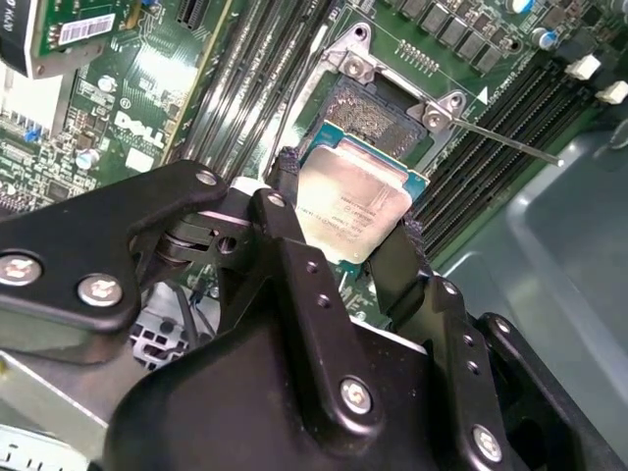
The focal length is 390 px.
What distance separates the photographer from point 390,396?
75 mm

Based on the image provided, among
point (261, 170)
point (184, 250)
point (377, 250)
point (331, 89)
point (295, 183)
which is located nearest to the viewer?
point (184, 250)

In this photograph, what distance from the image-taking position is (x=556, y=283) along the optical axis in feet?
0.557

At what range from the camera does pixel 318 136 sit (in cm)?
13.6

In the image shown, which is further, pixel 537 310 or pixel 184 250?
pixel 537 310

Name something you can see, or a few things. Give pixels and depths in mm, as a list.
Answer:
- cpu (359, 190): 140 mm
- thin locking lever (510, 143): 188 mm

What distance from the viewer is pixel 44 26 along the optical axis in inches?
4.47

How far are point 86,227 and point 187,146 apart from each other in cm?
13.9

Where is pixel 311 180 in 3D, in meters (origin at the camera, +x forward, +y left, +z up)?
(0.139, 0.000, 0.019)

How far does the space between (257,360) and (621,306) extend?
0.474 feet

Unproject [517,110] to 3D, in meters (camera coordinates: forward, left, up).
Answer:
(0.185, -0.098, 0.059)

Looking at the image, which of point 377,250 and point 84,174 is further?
point 84,174

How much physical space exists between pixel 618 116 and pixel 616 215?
0.171ft

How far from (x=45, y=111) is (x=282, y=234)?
0.549 feet

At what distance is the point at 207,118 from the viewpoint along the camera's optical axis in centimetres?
19.3

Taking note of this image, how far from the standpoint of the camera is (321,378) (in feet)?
0.201

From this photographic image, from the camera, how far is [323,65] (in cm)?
17.9

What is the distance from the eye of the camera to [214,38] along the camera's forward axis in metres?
0.146
